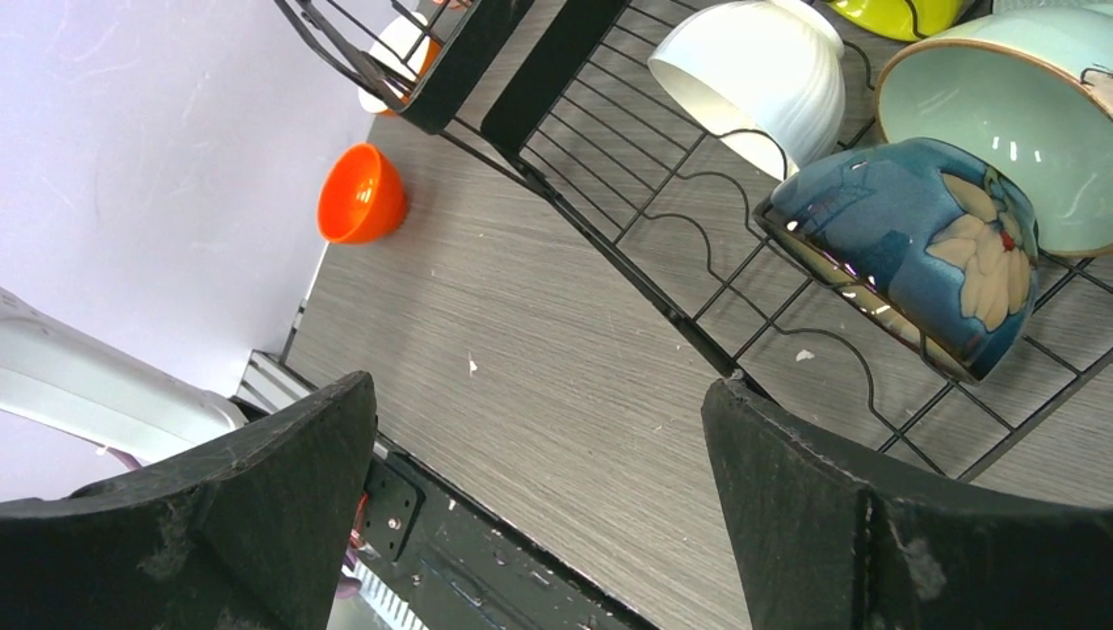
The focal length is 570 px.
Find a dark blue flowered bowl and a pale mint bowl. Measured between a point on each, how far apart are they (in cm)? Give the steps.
Dark blue flowered bowl: at (902, 219), depth: about 21.1 cm
Pale mint bowl: at (999, 88), depth: about 24.3 cm
Difference in the image plane: about 8.8 cm
Depth difference = 24.3 - 21.1 = 3.2 cm
Distance = sqrt(difference in the image plane^2 + depth difference^2) = sqrt(8.8^2 + 3.2^2) = 9.4 cm
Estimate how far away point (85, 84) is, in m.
0.574
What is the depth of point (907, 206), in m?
0.213
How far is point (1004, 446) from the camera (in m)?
0.255
